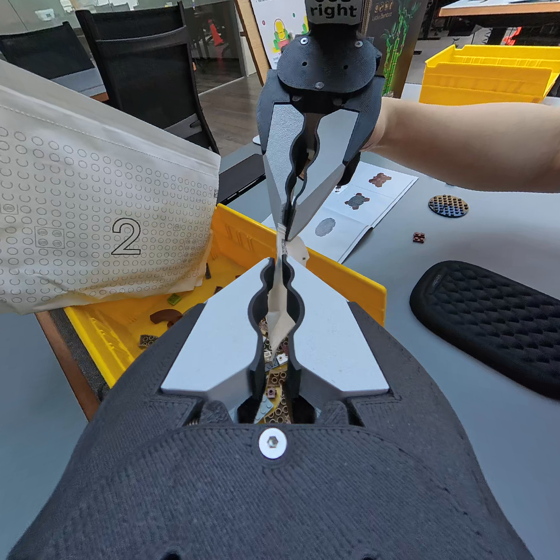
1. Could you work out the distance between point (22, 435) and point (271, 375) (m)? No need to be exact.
roughly 0.23 m
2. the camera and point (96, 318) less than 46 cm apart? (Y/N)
Y
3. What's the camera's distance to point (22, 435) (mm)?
roughly 210 mm
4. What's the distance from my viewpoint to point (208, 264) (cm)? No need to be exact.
roughly 40 cm
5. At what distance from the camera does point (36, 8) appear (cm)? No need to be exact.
roughly 236 cm
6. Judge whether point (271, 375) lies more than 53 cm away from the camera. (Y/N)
N
